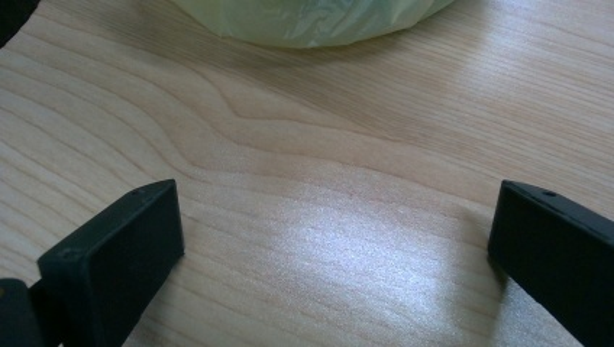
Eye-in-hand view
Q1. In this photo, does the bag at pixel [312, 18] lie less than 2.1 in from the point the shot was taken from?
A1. Nope.

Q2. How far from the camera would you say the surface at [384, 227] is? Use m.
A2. The depth is 0.100 m.

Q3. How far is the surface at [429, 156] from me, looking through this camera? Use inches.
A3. It's roughly 4.4 in from the lens.

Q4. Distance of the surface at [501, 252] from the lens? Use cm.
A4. Its depth is about 8.5 cm.

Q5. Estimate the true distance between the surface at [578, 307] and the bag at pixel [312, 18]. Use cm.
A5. The distance is about 11.4 cm.

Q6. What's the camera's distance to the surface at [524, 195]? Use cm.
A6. 7.3 cm, roughly.

